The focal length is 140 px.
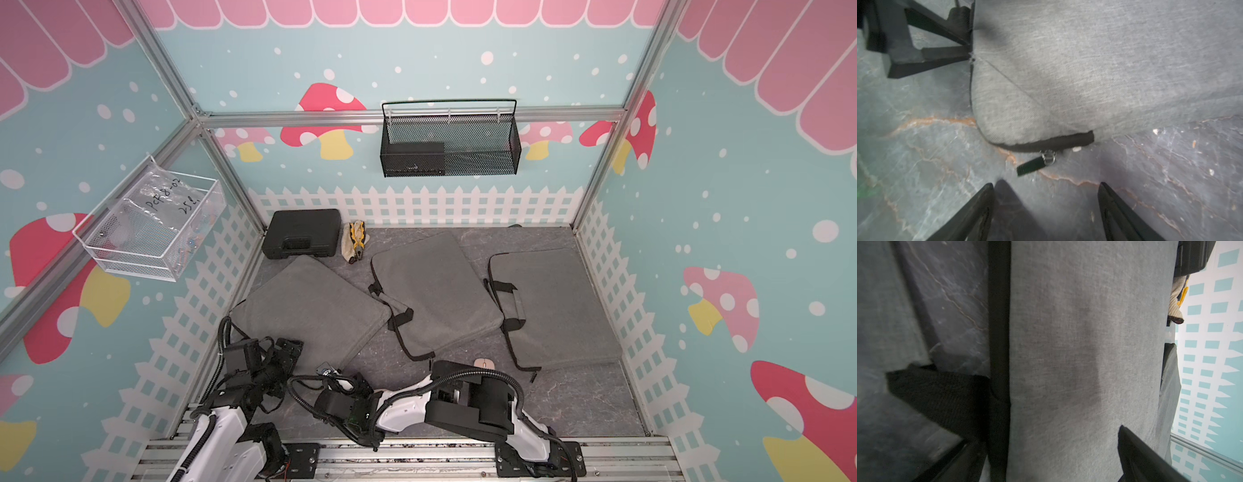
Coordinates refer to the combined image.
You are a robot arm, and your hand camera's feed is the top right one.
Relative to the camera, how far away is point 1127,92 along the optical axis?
0.092 m

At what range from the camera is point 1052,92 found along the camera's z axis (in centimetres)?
9.2

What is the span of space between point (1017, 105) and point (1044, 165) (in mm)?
49

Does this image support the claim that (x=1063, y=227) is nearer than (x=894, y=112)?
Yes

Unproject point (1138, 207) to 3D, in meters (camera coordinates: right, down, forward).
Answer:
(0.066, 0.060, 0.098)

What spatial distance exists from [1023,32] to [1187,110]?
0.134m

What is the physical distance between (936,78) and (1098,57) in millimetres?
157

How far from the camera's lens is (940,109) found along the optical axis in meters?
0.126

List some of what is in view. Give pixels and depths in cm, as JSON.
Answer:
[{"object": "marbled grey floor", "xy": [919, 145], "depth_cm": 11.3}, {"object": "grey laptop bag", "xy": [1065, 73], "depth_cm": 9.7}]

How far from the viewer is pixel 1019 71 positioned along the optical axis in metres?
0.098

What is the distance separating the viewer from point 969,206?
0.073 metres

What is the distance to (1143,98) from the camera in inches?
3.53

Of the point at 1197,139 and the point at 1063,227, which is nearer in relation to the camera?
the point at 1063,227

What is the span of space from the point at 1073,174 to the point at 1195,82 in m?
0.106

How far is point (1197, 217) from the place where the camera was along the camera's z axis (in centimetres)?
9.6

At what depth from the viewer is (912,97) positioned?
0.428 ft

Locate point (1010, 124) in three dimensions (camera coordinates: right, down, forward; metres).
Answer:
(-0.023, 0.003, 0.082)
